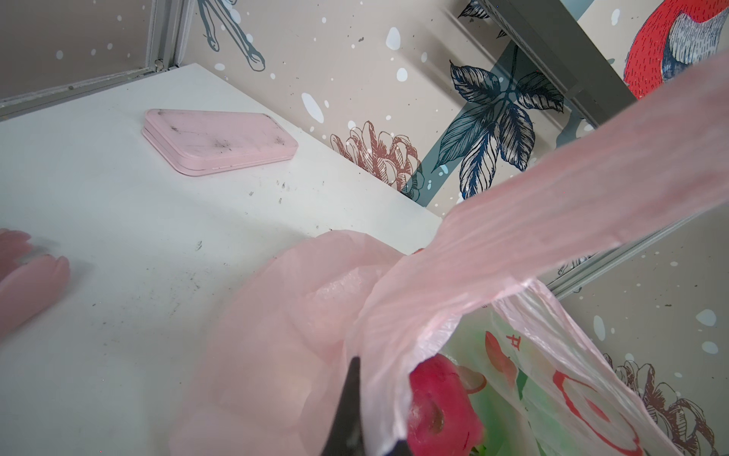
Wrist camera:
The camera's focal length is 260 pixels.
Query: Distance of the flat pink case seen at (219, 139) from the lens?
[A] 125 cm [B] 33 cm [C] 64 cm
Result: [B]
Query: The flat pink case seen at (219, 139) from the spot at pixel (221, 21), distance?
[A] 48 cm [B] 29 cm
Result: [B]
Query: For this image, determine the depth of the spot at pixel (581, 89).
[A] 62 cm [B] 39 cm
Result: [B]
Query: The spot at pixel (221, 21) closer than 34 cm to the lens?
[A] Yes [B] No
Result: [B]
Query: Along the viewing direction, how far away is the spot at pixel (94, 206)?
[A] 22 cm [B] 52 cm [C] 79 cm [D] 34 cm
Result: [A]
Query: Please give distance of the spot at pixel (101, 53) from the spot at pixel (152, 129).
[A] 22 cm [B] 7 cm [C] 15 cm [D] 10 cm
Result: [A]
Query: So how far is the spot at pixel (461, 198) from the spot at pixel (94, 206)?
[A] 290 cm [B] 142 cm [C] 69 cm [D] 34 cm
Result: [C]
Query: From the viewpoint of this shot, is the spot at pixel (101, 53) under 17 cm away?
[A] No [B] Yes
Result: [A]
